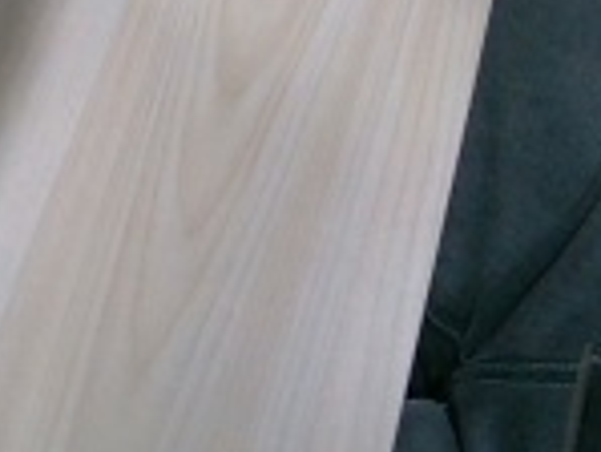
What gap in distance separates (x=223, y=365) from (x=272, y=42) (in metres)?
0.098

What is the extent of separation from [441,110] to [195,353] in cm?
11.1

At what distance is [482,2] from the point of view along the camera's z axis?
305 millimetres

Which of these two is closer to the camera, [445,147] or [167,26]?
[167,26]

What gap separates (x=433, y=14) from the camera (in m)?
0.296

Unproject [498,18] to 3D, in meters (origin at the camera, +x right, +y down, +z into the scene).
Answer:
(0.074, -0.081, 0.388)

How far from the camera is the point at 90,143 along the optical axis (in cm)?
23.0

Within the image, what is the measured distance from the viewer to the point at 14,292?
8.13 inches

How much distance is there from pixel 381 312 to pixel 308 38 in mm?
84

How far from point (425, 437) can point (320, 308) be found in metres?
0.122

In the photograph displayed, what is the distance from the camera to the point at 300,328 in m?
0.239

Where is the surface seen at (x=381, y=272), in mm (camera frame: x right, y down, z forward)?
(21, 13, 256)

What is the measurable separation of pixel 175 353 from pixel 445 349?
195 mm

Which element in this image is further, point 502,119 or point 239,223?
point 502,119

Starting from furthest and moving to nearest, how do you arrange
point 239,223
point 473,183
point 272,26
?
1. point 473,183
2. point 272,26
3. point 239,223

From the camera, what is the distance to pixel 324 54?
0.273 m

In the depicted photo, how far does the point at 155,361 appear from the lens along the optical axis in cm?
21.8

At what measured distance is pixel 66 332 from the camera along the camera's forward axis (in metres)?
0.209

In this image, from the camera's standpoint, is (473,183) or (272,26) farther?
(473,183)

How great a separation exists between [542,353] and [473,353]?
2.7 centimetres

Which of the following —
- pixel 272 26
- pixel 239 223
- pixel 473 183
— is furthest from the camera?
pixel 473 183

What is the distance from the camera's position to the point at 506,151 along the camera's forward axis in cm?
38.3

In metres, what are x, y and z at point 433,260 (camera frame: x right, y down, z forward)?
(0.036, 0.010, 0.265)
